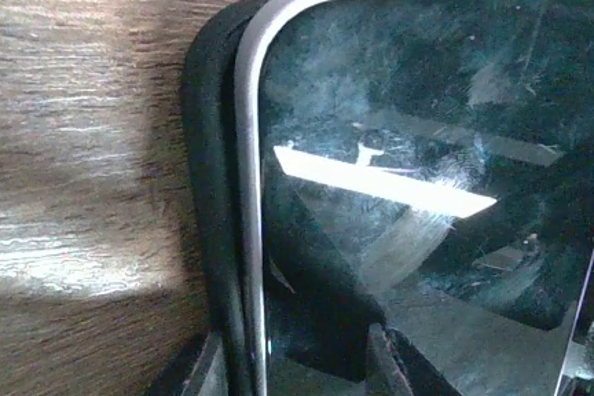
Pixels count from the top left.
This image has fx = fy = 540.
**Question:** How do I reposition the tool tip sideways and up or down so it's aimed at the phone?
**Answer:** right: 1.0 inches / up: 1.5 inches

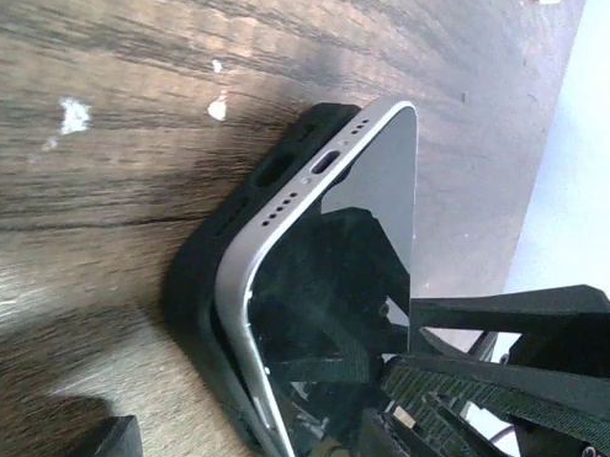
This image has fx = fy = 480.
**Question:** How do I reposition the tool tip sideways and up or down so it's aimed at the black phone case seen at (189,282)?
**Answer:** left: 0.5 inches / up: 1.2 inches

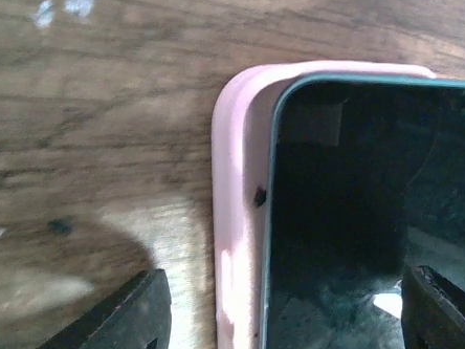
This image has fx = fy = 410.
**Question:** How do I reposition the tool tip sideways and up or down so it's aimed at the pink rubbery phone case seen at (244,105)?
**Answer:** left: 0.4 inches / up: 1.6 inches

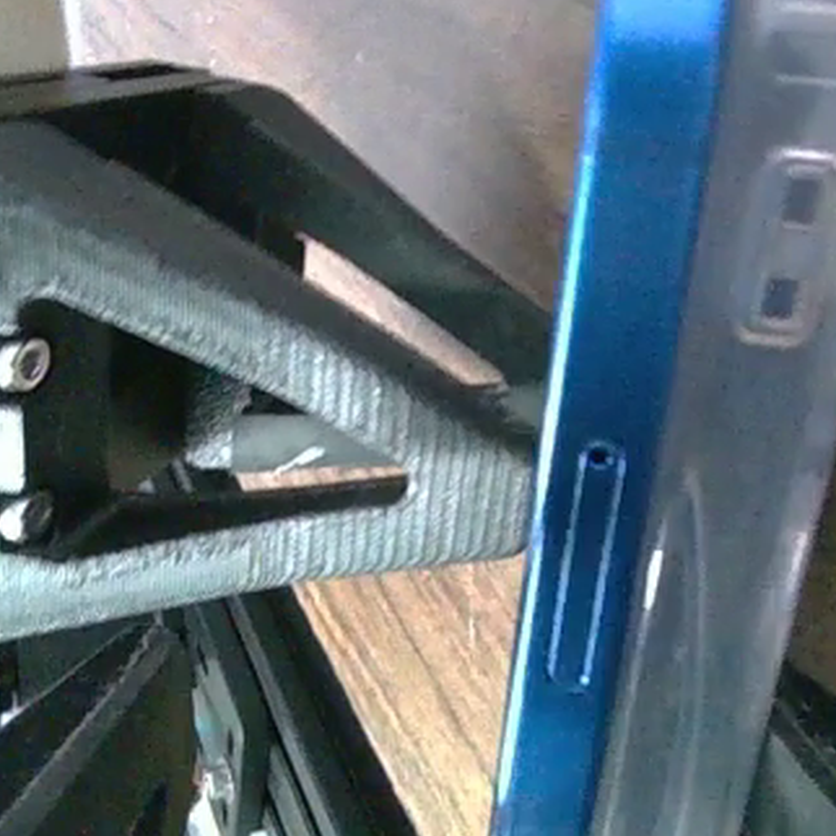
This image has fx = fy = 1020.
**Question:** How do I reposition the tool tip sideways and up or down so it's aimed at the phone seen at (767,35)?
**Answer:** right: 0.8 inches / up: 2.4 inches

